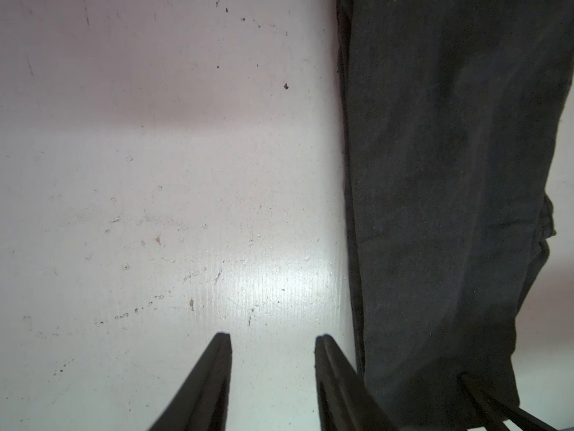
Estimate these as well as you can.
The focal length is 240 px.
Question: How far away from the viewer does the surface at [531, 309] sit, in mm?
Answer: approx. 305 mm

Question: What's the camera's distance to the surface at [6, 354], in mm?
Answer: approx. 188 mm

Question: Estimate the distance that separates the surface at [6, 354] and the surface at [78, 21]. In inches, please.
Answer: approx. 10.0 in

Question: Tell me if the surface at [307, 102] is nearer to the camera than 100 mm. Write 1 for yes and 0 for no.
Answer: 0

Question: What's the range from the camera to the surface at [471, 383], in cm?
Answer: approx. 26.3 cm

